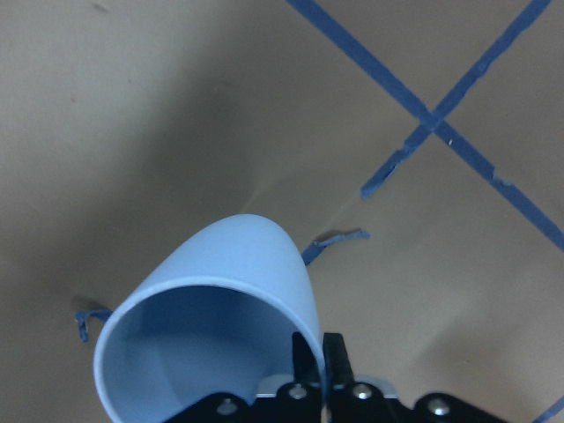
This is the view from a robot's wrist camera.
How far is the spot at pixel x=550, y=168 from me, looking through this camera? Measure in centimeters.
roughly 24.5 cm

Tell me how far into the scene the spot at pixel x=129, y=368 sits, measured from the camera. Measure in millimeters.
roughly 160 mm

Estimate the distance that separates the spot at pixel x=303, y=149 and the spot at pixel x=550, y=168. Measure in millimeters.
roughly 150 mm

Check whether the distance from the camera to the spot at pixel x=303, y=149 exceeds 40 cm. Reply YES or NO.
NO

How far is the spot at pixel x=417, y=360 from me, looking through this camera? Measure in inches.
roughly 11.3 in

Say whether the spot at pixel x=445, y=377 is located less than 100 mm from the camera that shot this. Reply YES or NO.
NO

